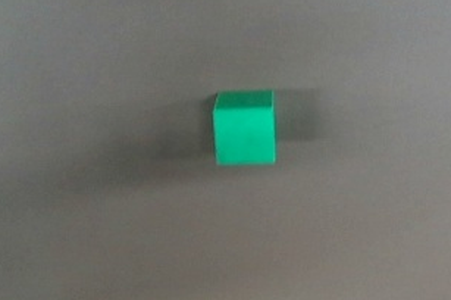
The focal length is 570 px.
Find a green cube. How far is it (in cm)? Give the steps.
Position in the image: (244, 113)
Edges: (243, 91), (246, 164)
Size in pixels = sqrt((246 - 243)**2 + (164 - 91)**2) = 73 px
True size ~ 4.7 cm
Distance = focal length * true size / size in pixels = 570 * 4.7 / 73 = 36.7 cm
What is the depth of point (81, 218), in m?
0.410
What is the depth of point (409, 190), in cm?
39.0
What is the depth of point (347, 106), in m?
0.367
